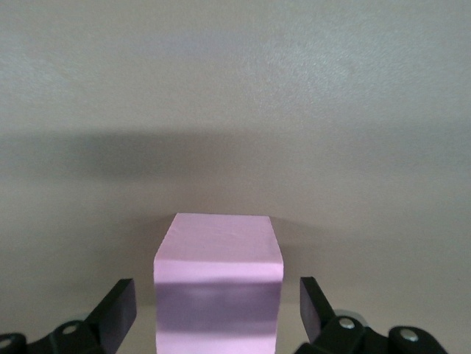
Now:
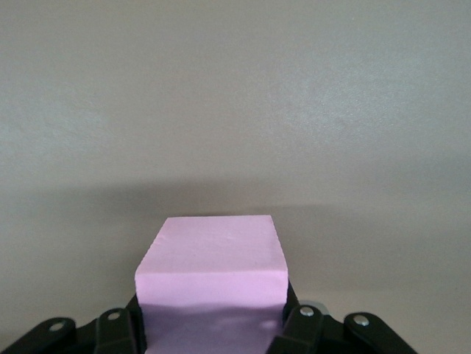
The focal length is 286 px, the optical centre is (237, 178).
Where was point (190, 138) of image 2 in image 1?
[140, 75]
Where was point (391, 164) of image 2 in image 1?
[406, 126]
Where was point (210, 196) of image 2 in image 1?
[166, 156]
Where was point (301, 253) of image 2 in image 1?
[280, 233]
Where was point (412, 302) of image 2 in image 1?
[406, 295]
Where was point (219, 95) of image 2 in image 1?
[181, 13]
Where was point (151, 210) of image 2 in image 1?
[89, 171]
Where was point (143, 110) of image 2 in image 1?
[71, 28]
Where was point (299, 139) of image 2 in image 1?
[290, 85]
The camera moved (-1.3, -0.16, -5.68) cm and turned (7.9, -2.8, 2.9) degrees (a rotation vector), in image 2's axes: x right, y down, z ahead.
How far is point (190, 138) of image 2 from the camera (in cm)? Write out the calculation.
Same point in image 1: (140, 75)
Lens distortion: small
Corrected for the turn = (140, 75) rotated by (-7.9, 2.8, -2.9) degrees = (155, 123)
Parallax in x = 155 − 190 = -35 px
Pixels from centre = 155 − 237 = -82 px
Depth = (focal length × move right − pixels from centre × move ahead) ÷ parallax = (286 × (-1.3) − (-82) × (-5.68)) ÷ (-35) = (-371.8 − 465.76) ÷ (-35) = -837.56 ÷ (-35) = 23.9 cm
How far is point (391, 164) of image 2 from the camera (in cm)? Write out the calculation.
Same point in image 1: (406, 126)
Lens distortion: small
Corrected for the turn = (406, 126) rotated by (-7.9, 2.8, -2.9) degrees = (420, 156)
Parallax in x = 420 − 391 = 29 px
Pixels from centre = 420 − 237 = 183 px
Depth = (focal length × move right − pixels from centre × move ahead) ÷ parallax = (286 × (-1.3) − 183 × (-5.68)) ÷ 29 = (-371.8 − (-1039.44)) ÷ 29 = 667.64 ÷ 29 = 23.0 cm
